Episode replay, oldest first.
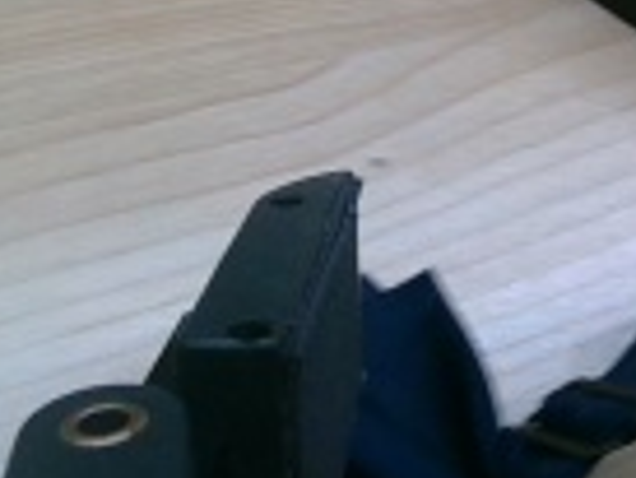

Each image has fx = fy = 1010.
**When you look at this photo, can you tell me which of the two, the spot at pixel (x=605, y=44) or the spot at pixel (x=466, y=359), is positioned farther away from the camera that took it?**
The spot at pixel (x=605, y=44).

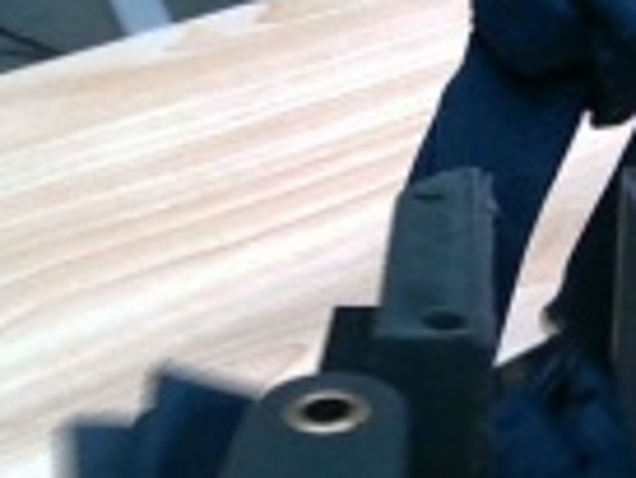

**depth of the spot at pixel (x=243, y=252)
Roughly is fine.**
34cm.

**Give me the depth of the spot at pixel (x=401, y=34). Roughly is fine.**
41cm.

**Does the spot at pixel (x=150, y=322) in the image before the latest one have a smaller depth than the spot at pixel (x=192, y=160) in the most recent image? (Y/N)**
Y.

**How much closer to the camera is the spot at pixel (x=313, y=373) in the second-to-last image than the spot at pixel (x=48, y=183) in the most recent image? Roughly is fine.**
29cm.

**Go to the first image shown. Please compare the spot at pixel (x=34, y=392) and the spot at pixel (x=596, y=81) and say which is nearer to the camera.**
The spot at pixel (x=34, y=392).

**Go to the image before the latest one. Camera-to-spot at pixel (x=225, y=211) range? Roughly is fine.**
18cm.

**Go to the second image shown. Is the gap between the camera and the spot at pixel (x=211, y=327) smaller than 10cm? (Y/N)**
N.

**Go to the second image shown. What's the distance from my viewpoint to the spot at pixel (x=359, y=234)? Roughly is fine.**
34cm.

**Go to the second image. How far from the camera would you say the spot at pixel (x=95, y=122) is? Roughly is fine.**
39cm.

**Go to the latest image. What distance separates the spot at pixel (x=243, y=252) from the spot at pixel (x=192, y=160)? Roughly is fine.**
5cm.

